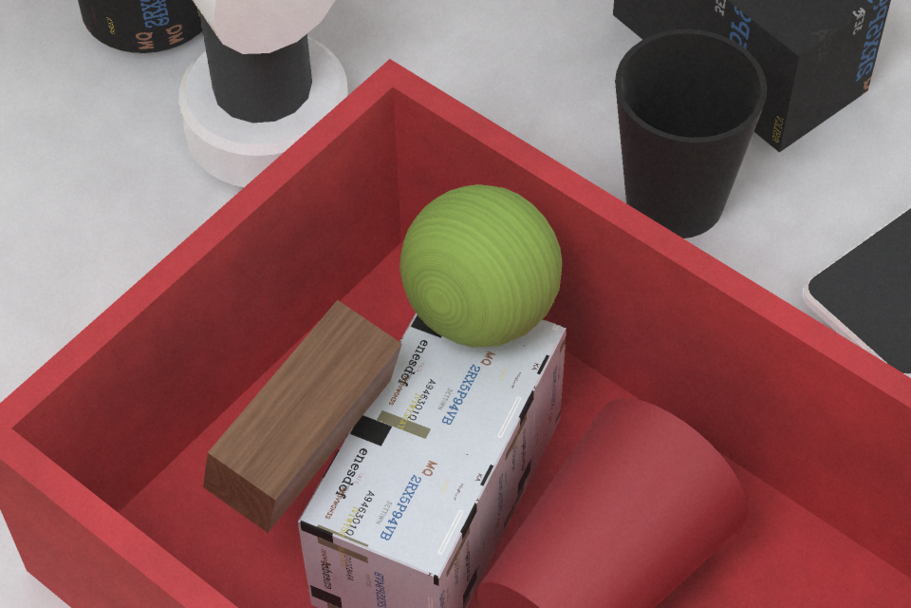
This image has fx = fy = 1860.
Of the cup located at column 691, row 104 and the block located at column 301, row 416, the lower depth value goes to the block.
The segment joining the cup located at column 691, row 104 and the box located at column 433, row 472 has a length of 10.7in.
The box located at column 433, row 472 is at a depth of 30.5in.
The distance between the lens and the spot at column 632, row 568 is 30.1in.
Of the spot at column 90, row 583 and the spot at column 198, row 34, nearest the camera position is the spot at column 90, row 583.
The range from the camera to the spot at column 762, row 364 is 31.4in.
